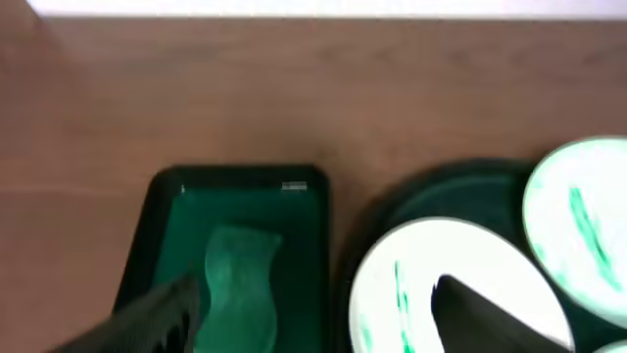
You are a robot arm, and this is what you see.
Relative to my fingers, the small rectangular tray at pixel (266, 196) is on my left.
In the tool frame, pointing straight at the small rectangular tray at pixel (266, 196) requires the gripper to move down.
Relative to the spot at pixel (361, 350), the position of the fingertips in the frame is higher.
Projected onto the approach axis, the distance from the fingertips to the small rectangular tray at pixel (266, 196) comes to 24.4 centimeters.
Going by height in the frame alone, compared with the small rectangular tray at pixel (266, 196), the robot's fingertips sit lower.
